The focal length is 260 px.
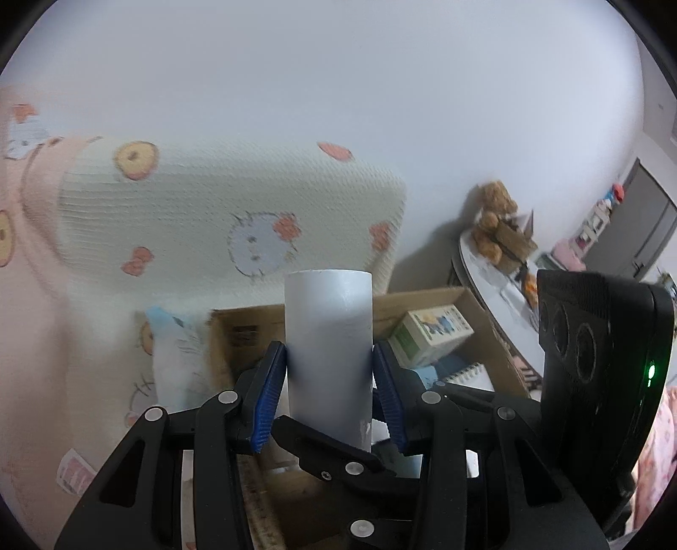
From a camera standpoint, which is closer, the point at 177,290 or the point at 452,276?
the point at 177,290

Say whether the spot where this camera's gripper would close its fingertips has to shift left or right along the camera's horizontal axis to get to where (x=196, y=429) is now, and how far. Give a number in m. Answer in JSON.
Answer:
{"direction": "left", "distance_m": 0.041}

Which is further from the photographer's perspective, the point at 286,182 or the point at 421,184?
the point at 421,184

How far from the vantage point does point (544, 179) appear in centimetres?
79.6

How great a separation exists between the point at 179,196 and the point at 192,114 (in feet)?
0.416

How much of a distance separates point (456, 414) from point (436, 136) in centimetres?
57.0

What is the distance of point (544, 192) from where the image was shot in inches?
34.24

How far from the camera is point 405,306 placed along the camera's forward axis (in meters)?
0.272

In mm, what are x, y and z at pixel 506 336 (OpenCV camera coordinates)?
(399, 121, 500)

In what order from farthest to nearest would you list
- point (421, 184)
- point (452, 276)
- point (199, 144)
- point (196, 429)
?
1. point (452, 276)
2. point (421, 184)
3. point (199, 144)
4. point (196, 429)

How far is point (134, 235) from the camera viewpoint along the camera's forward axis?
0.269 meters

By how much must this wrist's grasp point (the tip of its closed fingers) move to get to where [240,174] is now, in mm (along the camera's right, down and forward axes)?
(-113, -168, 154)

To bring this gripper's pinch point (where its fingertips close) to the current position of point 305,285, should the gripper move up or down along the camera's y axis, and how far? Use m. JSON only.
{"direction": "up", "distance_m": 0.034}

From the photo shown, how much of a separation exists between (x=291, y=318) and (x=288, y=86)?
0.356m

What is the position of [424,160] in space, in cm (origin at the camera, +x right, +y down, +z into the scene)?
(20.1, -27.6, 51.2)

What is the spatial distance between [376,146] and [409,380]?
1.493 ft

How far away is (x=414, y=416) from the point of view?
2.86 inches

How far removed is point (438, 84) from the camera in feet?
1.210

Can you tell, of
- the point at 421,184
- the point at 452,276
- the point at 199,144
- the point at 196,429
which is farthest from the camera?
the point at 452,276

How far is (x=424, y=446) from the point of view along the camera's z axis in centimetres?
6.5

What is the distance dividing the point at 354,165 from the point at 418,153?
23.7 centimetres

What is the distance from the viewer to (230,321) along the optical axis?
18.8 centimetres

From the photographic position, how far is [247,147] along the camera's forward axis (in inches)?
10.93

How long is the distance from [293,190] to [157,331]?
0.852ft

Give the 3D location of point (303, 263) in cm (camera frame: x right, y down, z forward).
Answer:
(-5.1, -3.3, 43.0)

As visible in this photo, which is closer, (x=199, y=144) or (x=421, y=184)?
(x=199, y=144)

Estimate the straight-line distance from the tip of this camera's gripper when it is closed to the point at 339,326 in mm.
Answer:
28
